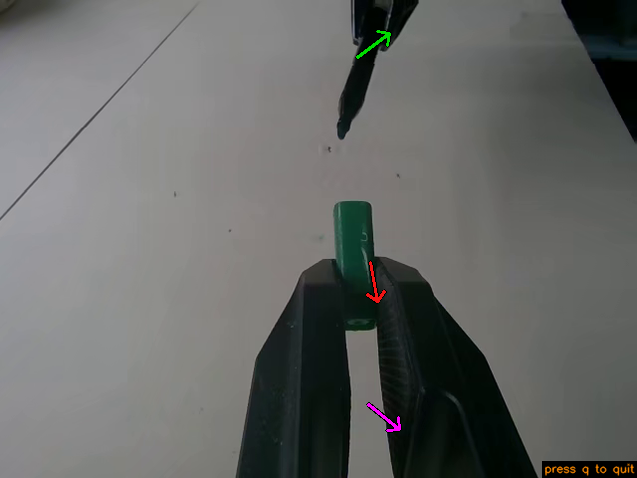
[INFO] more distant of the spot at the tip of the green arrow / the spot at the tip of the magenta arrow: The spot at the tip of the green arrow
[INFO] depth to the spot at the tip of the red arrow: 9.0 cm
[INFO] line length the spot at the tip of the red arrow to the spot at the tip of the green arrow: 12.9 cm
